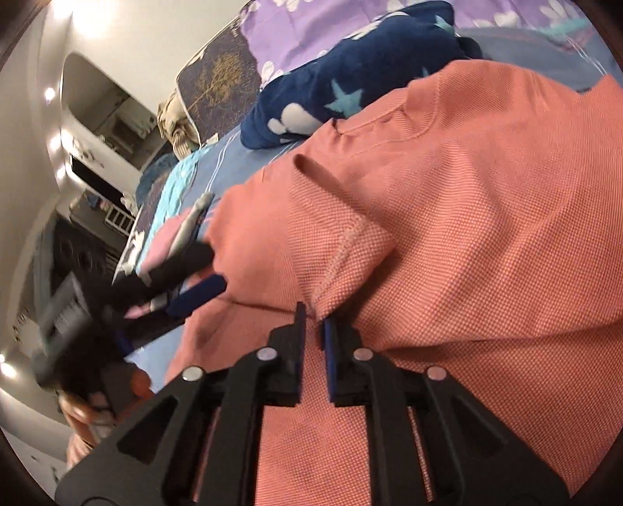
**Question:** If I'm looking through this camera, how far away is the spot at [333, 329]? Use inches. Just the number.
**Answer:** 3.9

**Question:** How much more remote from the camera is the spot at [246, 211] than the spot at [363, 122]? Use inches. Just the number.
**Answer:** 2.5

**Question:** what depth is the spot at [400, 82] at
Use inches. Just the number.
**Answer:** 6.5

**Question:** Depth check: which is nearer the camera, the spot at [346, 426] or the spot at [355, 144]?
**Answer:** spot at [346, 426]

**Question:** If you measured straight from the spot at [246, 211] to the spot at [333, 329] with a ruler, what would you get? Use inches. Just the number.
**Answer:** 7.8

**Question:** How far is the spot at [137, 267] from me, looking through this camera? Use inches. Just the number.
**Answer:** 23.9

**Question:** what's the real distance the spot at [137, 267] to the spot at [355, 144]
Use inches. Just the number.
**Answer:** 28.8

